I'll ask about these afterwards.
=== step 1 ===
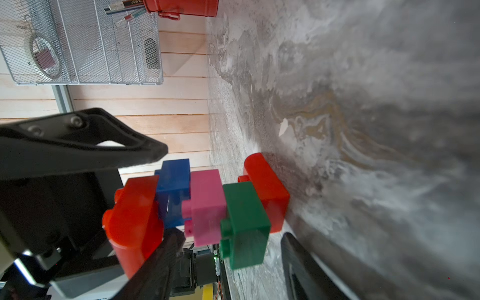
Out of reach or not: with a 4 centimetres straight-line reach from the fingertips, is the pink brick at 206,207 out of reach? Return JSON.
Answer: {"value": false}
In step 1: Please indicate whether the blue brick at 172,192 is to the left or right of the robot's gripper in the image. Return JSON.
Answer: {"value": "left"}
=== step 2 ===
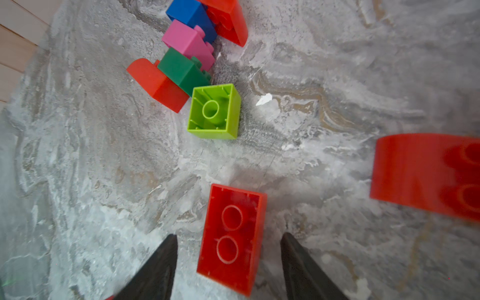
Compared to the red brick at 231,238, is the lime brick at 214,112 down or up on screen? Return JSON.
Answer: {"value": "up"}
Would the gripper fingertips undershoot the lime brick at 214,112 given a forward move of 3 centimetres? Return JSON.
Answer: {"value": true}
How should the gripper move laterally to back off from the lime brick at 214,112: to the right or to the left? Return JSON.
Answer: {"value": "right"}
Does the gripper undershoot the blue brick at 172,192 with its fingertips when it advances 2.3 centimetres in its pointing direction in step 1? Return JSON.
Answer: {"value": false}
